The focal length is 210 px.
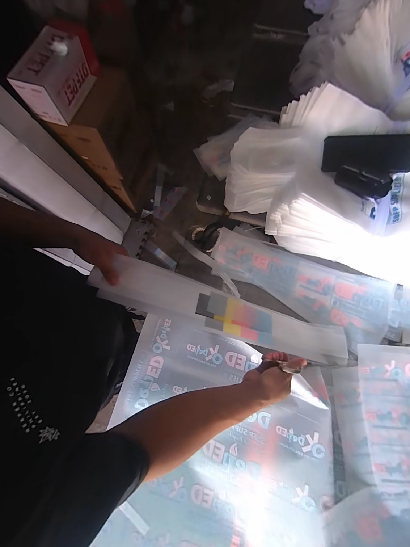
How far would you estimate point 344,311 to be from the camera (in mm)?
573

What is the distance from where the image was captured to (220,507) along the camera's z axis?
0.461 m

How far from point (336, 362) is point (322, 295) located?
16.8 centimetres

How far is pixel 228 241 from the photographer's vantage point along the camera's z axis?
1.987ft

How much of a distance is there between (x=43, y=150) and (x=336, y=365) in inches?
51.07

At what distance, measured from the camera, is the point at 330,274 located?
591 millimetres

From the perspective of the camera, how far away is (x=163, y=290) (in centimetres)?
41.7

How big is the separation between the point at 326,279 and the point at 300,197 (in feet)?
1.002

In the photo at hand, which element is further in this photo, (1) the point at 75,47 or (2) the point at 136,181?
(2) the point at 136,181

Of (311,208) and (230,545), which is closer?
(311,208)

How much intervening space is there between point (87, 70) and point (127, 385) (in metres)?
1.252

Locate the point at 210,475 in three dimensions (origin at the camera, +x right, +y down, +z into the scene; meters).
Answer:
(0.011, 0.447, 0.473)

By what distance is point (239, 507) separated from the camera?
1.498 ft

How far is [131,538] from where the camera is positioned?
1.481ft

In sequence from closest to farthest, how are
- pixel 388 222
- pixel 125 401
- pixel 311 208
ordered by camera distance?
pixel 311 208 → pixel 388 222 → pixel 125 401

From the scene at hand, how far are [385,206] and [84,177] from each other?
1214 millimetres

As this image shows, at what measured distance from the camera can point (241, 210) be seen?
52.9 cm

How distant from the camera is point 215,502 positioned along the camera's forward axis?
1.523ft

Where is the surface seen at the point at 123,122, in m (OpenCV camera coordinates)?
(-0.472, -0.877, 1.146)

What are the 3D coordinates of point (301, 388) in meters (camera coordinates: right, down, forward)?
(0.206, 0.245, 0.456)

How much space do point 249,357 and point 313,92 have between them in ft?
1.983

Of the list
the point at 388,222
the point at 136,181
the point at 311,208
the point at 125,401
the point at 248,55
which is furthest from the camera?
the point at 136,181

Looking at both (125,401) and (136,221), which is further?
(136,221)
